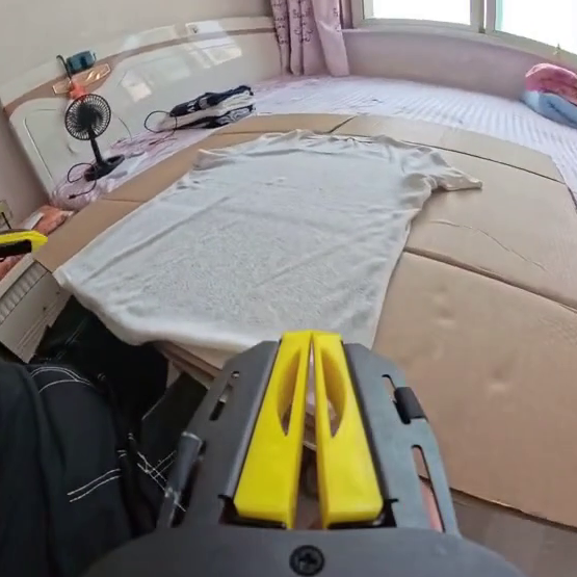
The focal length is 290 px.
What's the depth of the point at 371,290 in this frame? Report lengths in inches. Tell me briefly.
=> 12.9 inches from the camera.
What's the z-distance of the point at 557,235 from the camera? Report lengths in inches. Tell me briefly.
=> The camera is 14.9 inches from the point at 557,235.
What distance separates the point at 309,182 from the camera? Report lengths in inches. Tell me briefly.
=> Close to 22.3 inches.
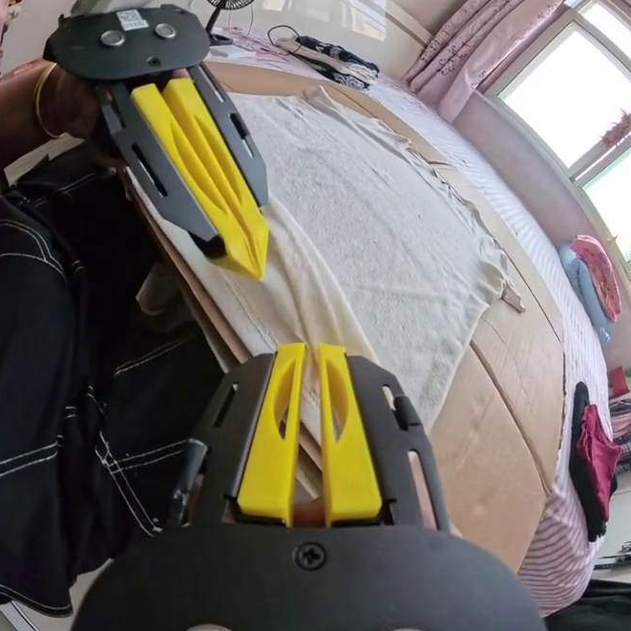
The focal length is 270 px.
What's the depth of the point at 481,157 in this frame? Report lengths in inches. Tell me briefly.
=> 64.5 inches from the camera.
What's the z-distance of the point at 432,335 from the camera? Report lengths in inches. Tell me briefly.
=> The camera is 11.5 inches from the point at 432,335.
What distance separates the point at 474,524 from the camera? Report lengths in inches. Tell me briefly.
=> Close to 8.2 inches.
